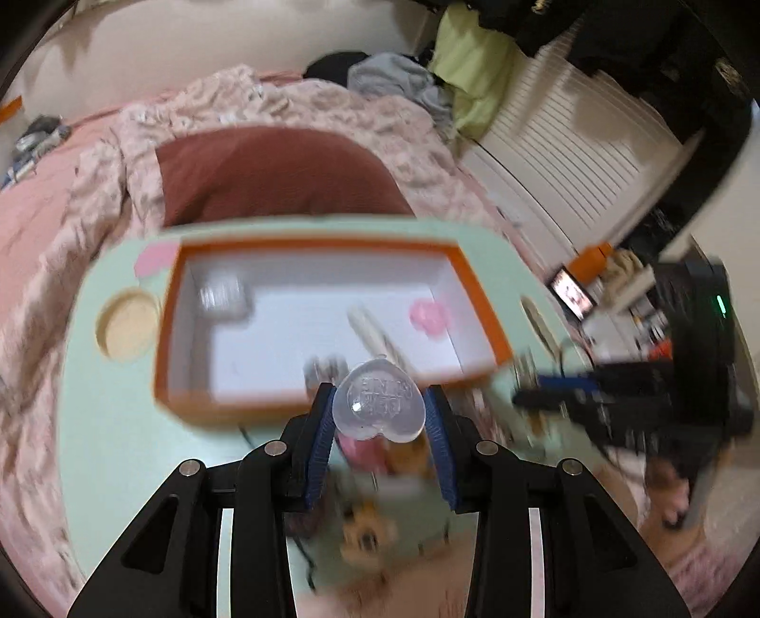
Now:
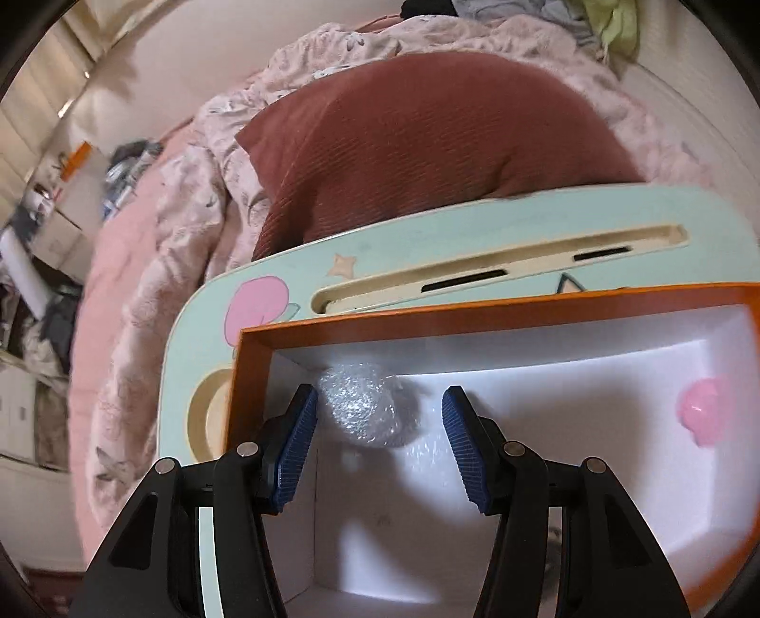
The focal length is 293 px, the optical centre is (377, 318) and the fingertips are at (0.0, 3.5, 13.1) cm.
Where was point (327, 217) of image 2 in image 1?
[210, 213]
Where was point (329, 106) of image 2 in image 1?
[231, 153]
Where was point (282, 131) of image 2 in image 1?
[193, 159]
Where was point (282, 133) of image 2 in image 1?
[193, 160]
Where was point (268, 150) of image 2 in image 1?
[179, 169]
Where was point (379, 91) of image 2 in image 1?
[262, 148]
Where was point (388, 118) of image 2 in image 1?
[260, 165]
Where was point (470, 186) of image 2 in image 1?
[293, 207]
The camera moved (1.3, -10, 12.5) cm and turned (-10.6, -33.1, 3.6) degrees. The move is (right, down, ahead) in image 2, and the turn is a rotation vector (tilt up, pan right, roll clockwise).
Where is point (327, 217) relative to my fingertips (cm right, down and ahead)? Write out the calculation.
Match in image 1: (210, 213)
Lens distortion: too large to triangulate
Depth by eye ~ 19.4 cm
Right of the camera ~ -3.6 cm
Down from the camera ~ -7.1 cm
From the fingertips = (right, down, depth) - fingertips = (-3.6, -7.1, 19.4) - (0.0, 3.5, 13.1) = (-3.6, -10.6, 6.3) cm
If I closed now, would that point be between the fingertips? no
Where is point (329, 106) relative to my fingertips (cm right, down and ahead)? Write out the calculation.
Match in image 1: (231, 153)
Lens distortion: too large to triangulate
Depth by eye ~ 15.7 cm
Right of the camera ~ -3.2 cm
Down from the camera ~ -14.3 cm
From the fingertips = (right, down, depth) - fingertips = (-3.2, -14.3, 15.7) - (0.0, 3.5, 13.1) = (-3.2, -17.8, 2.6) cm
If I closed now, would that point be between the fingertips? no
